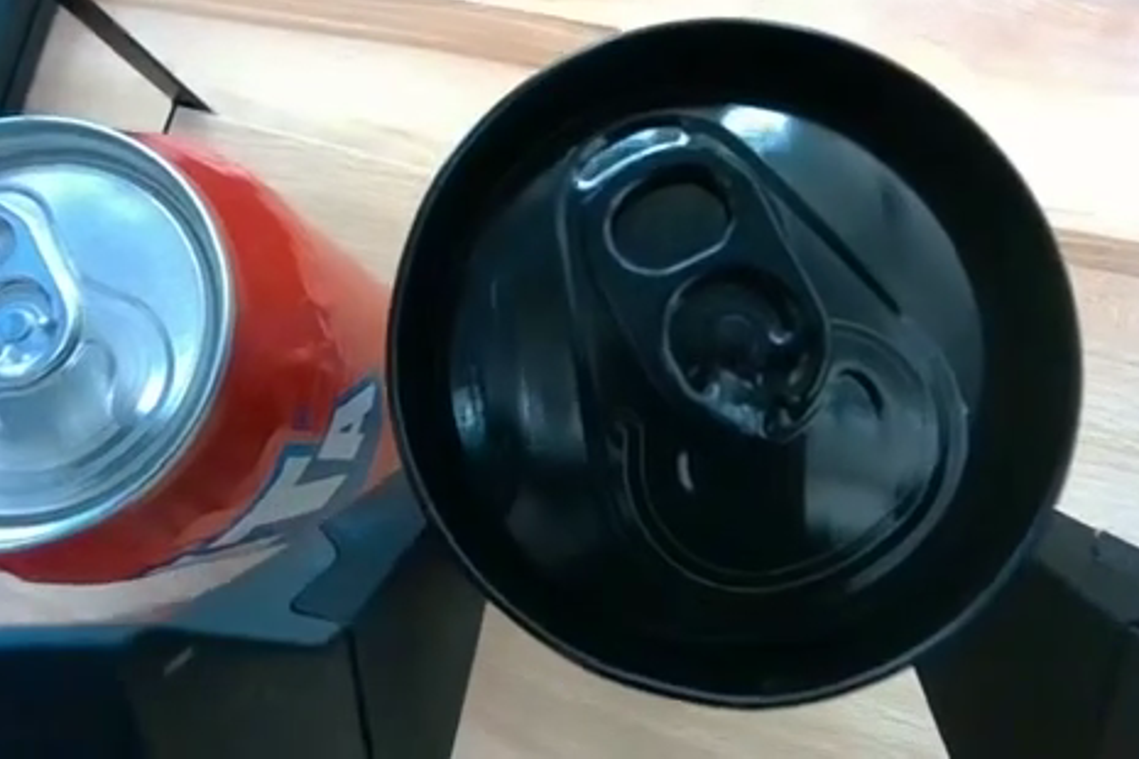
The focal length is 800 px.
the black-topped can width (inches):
2.8
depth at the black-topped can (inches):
3.5
